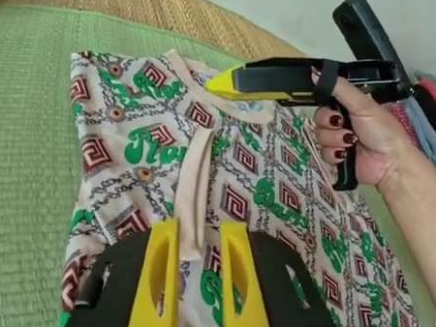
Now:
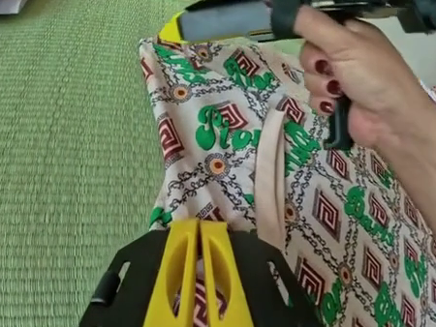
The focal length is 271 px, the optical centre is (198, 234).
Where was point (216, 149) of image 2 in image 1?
moved
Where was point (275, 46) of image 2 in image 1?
[183, 52]
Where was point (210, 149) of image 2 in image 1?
moved
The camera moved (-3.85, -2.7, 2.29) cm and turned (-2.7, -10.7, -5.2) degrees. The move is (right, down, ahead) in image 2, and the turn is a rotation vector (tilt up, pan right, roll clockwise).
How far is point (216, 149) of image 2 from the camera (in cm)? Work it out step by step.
Match in image 1: it moved, so can't triangulate
Depth ≈ 21.1 cm
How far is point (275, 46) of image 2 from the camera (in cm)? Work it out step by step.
Match in image 1: (183, 52)
Lens distortion: too large to triangulate
Depth ≈ 30.8 cm
